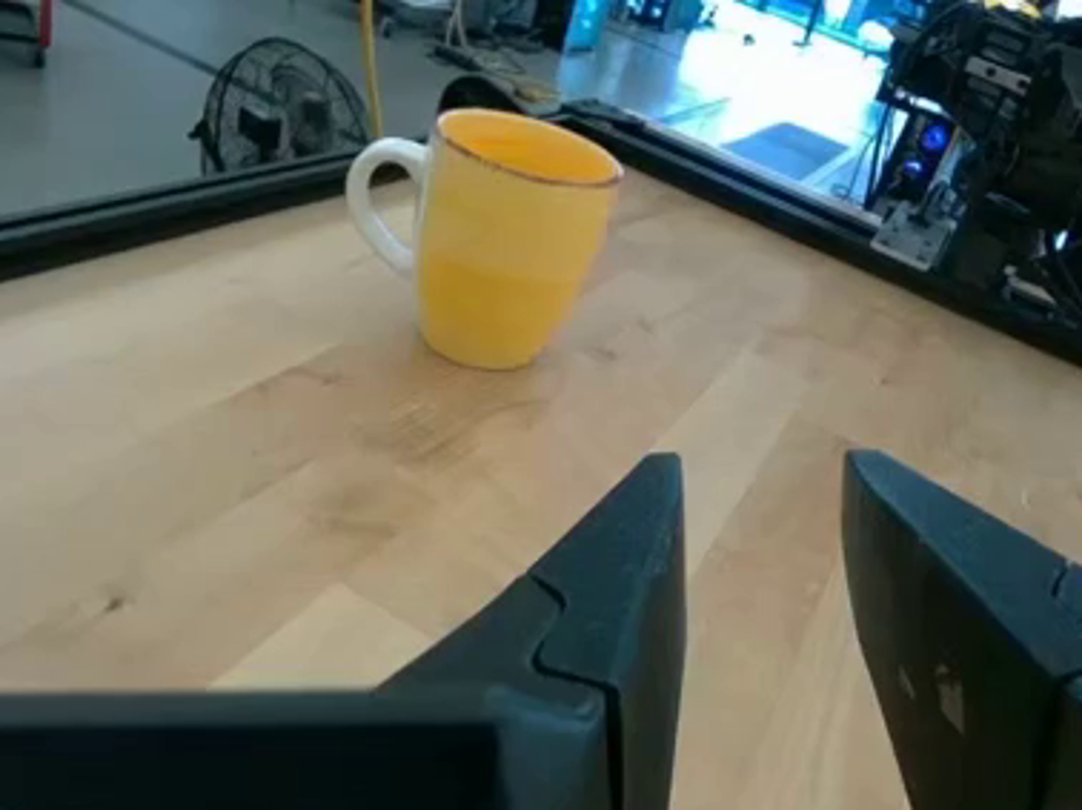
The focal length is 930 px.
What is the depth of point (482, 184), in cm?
38.6
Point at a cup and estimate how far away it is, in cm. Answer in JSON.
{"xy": [513, 181], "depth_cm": 38.3}
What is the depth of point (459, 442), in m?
0.382
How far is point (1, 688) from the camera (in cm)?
23.1
